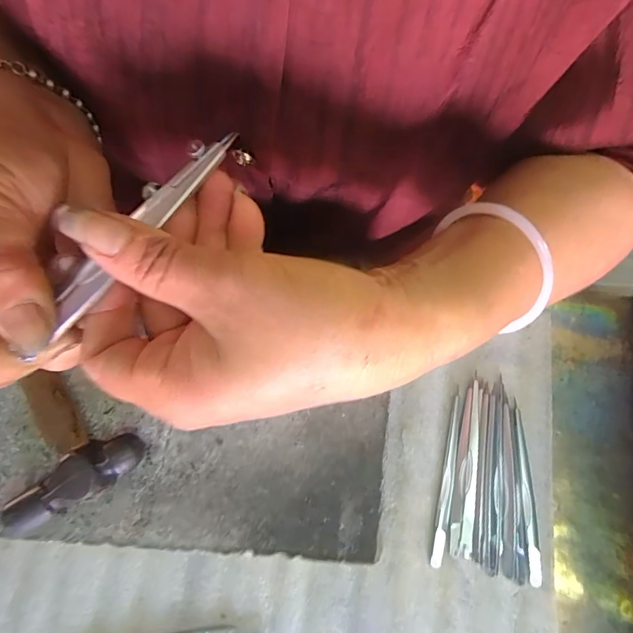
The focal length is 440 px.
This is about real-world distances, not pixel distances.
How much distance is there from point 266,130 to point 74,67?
88 millimetres

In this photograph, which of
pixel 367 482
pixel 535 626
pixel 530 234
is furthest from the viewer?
pixel 535 626

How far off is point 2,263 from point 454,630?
287 mm

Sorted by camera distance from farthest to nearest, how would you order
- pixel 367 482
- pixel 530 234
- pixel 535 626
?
pixel 535 626 > pixel 367 482 > pixel 530 234

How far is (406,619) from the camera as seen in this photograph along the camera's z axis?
9.69 inches

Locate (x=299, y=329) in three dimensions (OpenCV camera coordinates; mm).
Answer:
(-5, 4, 135)

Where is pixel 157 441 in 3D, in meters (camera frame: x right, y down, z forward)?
(-0.081, 0.065, 0.227)

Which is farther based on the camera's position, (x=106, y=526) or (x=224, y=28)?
(x=106, y=526)

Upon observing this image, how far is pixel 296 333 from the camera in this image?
135 millimetres

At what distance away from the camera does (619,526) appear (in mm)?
258

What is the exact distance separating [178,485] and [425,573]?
15.4cm

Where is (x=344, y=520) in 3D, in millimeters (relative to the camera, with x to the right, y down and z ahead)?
(14, 102, 212)

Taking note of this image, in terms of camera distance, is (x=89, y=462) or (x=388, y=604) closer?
(x=89, y=462)

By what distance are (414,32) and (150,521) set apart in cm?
24.8

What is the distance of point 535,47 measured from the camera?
18.8 centimetres

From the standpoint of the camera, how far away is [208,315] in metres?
0.14

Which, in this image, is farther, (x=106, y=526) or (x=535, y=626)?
(x=535, y=626)

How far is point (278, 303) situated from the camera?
136 millimetres

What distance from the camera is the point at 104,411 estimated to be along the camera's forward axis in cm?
23.3

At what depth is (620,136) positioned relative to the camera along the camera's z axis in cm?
19.4

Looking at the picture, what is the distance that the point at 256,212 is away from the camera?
0.569ft

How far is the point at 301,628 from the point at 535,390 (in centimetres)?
20.6

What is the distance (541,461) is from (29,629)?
32.2 centimetres
